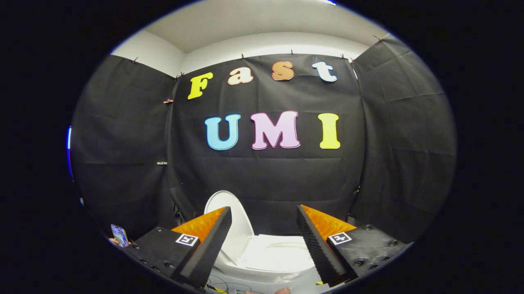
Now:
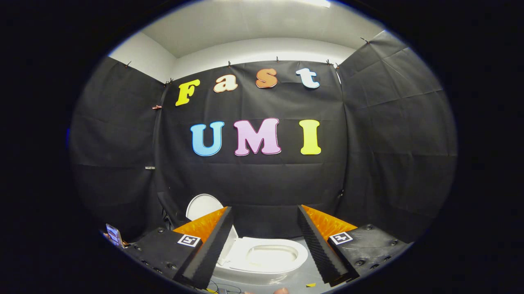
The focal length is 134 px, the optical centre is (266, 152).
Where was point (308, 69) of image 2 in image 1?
[324, 62]
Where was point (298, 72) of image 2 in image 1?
[314, 66]
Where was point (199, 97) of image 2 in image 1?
[212, 90]
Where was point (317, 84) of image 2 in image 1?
[335, 78]
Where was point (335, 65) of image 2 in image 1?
[349, 60]
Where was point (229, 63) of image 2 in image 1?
[242, 56]
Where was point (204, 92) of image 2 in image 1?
[217, 84]
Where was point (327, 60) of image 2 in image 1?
[342, 55]
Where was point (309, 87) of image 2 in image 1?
[327, 80]
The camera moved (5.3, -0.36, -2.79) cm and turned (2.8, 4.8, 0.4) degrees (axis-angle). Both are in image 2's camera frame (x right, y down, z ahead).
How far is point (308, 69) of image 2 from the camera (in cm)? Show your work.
In image 1: (324, 62)
Lens distortion: too large to triangulate
Estimated depth: about 96.9 cm
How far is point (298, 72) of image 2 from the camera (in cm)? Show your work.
In image 1: (314, 66)
Lens distortion: too large to triangulate
Estimated depth: about 97.6 cm
